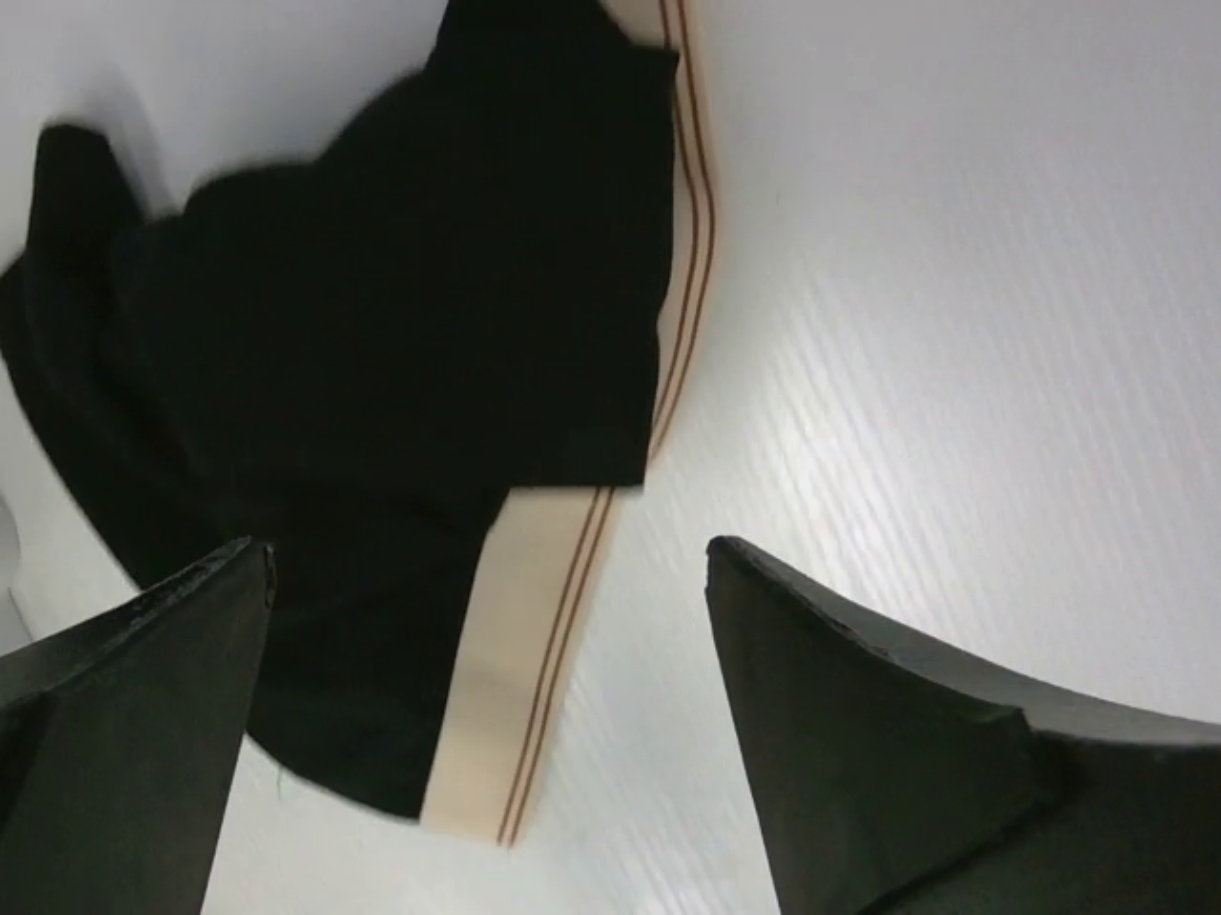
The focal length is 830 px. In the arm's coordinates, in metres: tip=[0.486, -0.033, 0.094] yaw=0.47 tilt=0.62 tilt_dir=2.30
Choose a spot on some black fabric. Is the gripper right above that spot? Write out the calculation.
Black fabric: at (319, 357)
Where the gripper would land: (519, 477)
Gap right in the picture ≈ -0.046 m
Gap up in the picture ≈ 0.027 m
Picture right, in the arm's axes = (cos(yaw), sin(yaw)) = (cos(0.47), sin(0.47)) = (0.892, 0.453)
Picture up, in the arm's axes = (-sin(yaw), cos(yaw)) = (-0.453, 0.892)
Move = gap right × picture right + gap up × picture up = -0.046 × (0.892, 0.453) + 0.027 × (-0.453, 0.892) = (-0.053, 0.003) m
Target = tip + move = (0.486, -0.033) + (-0.053, 0.003) = (0.433, -0.030) m
Distance to move = √((-0.053)² + 0.003²) = 0.053 m
Lined up (within 0.02 m)? 0.053 ≥ 0.02, so no
